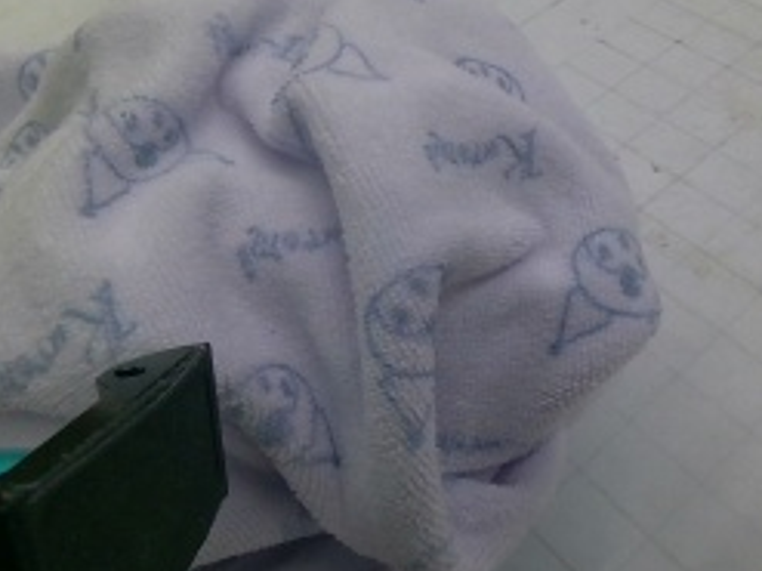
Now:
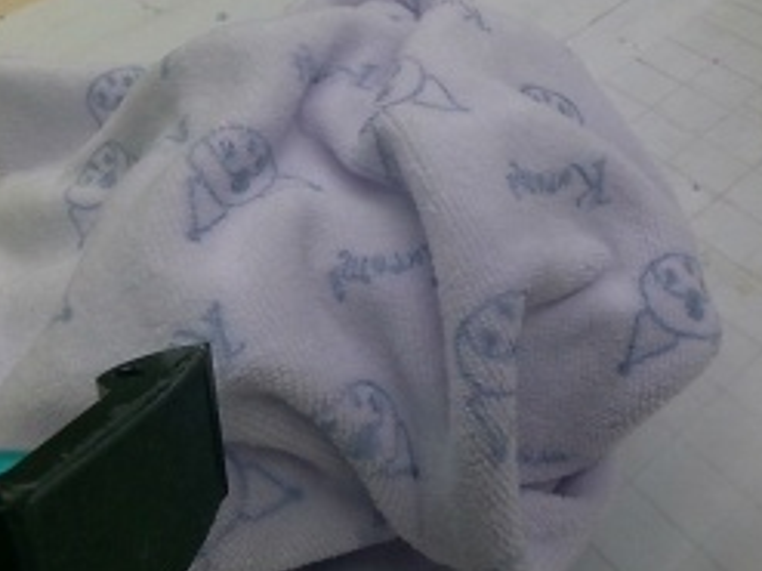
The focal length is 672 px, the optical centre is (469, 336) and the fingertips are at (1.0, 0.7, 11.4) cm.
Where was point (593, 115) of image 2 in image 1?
[535, 90]
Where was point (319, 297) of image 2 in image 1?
[225, 276]
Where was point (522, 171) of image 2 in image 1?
[443, 141]
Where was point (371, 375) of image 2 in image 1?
[285, 358]
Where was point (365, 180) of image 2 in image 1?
[283, 155]
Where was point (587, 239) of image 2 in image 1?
[516, 213]
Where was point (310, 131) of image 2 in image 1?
[228, 105]
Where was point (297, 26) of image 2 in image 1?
out of view
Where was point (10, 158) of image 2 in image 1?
out of view
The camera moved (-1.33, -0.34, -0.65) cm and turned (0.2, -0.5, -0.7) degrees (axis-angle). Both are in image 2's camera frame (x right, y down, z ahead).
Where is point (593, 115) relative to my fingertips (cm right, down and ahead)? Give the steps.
In image 1: (535, 90)
Lens distortion: small
Without the rotation = (535, 90) rotated by (-0.2, 0.5, 0.7) degrees = (544, 93)
Parallax in x = 544 - 593 = -49 px
Pixels from centre = 544 - 469 = 75 px
Depth = (focal length * move right - pixels from centre * move ahead) / parallax = (672 * (-1.33) - 75 * (-0.65)) / (-49) = (-893.76 - (-48.75)) / (-49) = -845.01 / (-49) = 17.2 cm
Right of the camera = (x - centre x) * depth / focal length = (593 - 469) * 17.2 / 672 = 3.2 cm
Down from the camera = (y - centre y) * depth / focal length = (115 - 336) * 17.2 / 672 = -5.7 cm
From the fingertips = (right, down, depth) - fingertips = (3.2, -5.7, 17.2) - (1.0, 0.7, 11.4) = (2.2, -6.4, 5.8) cm
Would closing now pinch that exact spot? no
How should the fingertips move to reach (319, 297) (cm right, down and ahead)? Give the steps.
In image 1: (225, 276)
Lens distortion: small
Without the rotation = (225, 276) rotated by (-0.2, 0.5, 0.7) degrees = (232, 276)
Parallax in x = 232 - 319 = -87 px
Pixels from centre = 232 - 469 = -237 px
Depth = (focal length * move right - pixels from centre * move ahead) / parallax = (672 * (-1.33) - (-237) * (-0.65)) / (-87) = (-893.76 - 154.05) / (-87) = -1047.81 / (-87) = 12.0 cm
Right of the camera = (x - centre x) * depth / focal length = (319 - 469) * 12.0 / 672 = -2.7 cm
Down from the camera = (y - centre y) * depth / focal length = (297 - 336) * 12.0 / 672 = -0.7 cm
From the fingertips = (right, down, depth) - fingertips = (-2.7, -0.7, 12.0) - (1.0, 0.7, 11.4) = (-3.7, -1.4, 0.6) cm
Would closing now pinch that exact spot? maybe
